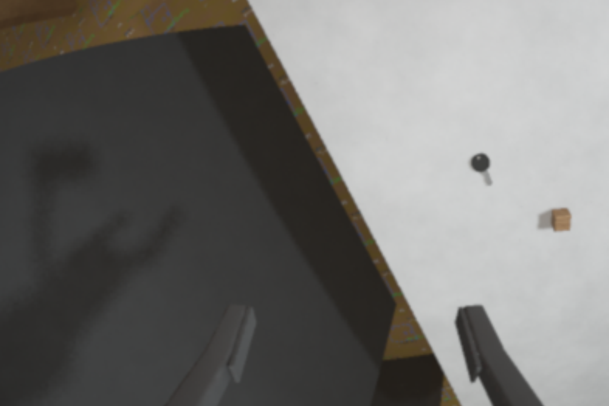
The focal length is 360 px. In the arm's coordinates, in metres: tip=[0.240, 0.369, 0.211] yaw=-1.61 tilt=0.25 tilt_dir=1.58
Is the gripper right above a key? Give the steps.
Key: pixel (482, 166)
Where the gripper would land: (421, 115)
Error right in the image ≈ 0.074 m
Error up in the image ≈ -0.052 m
Image right, in the arm's axes = (cos(yaw), sin(yaw)) = (cos(-1.61), sin(-1.61)) = (-0.039, -0.999)
Image up, in the arm's axes = (-sin(yaw), cos(yaw)) = (0.999, -0.039)
Move = error right × image right + error up × image up = 0.074 × (-0.039, -0.999) + (-0.052) × (0.999, -0.039) = (-0.055, -0.072) m
Target = tip + move = (0.240, 0.369) + (-0.055, -0.072) = (0.185, 0.297) m
Distance to move = √((-0.055)² + (-0.072)²) = 0.091 m
Lined up (within 0.02 m)? 0.091 ≥ 0.02, so no
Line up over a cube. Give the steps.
Cube: pixel (561, 219)
Where the gripper would land: (421, 115)
Error right in the image ≈ 0.179 m
Error up in the image ≈ -0.098 m
Image right, in the arm's axes = (cos(yaw), sin(yaw)) = (cos(-1.61), sin(-1.61)) = (-0.039, -0.999)
Image up, in the arm's axes = (-sin(yaw), cos(yaw)) = (0.999, -0.039)
Move = error right × image right + error up × image up = 0.179 × (-0.039, -0.999) + (-0.098) × (0.999, -0.039) = (-0.105, -0.175) m
Target = tip + move = (0.240, 0.369) + (-0.105, -0.175) = (0.135, 0.194) m
Distance to move = √((-0.105)² + (-0.175)²) = 0.204 m
Already lined up (within 0.02 m)? 0.204 ≥ 0.02, so no
